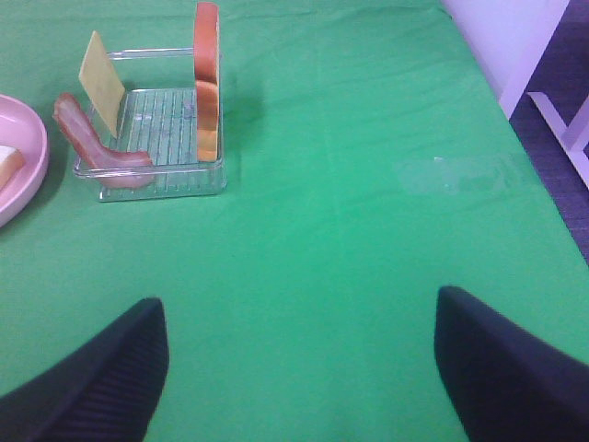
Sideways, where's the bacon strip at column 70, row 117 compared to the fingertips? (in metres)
0.192 m left to line up with the bacon strip at column 70, row 117.
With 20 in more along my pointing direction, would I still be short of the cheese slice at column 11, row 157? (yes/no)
No
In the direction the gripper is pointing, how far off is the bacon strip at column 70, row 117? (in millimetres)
Looks like 315 mm.
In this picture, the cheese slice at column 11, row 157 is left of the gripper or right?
Confirmed: left.
